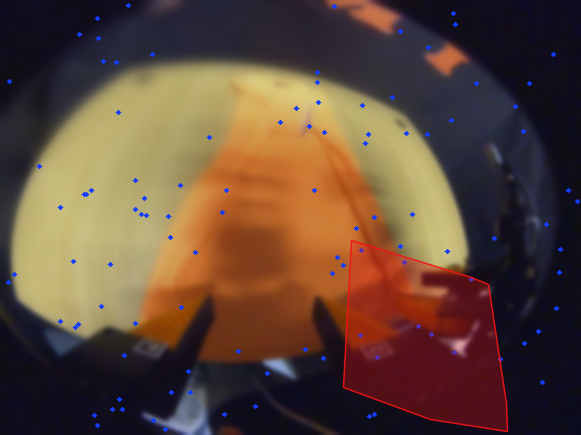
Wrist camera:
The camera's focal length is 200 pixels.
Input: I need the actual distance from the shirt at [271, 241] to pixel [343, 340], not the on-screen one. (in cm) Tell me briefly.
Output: They're about 15.4 cm apart.
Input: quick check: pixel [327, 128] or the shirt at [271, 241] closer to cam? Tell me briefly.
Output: The nearer one is the shirt at [271, 241].
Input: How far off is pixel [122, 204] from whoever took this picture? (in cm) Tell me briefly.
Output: Estimated at 17.6 cm.
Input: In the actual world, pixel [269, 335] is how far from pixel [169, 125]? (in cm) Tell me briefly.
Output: I get 38.1 cm.
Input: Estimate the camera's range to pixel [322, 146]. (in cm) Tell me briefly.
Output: Estimated at 32.5 cm.
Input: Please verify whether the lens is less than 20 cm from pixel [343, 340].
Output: yes
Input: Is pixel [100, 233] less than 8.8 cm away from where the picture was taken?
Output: no
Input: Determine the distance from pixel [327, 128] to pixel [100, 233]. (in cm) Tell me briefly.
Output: Close to 43.8 cm.
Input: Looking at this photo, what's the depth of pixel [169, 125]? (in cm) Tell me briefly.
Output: About 24.7 cm from the camera.
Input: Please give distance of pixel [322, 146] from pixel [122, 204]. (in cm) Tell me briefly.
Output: I'd say 33.2 cm.
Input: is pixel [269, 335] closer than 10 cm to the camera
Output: no
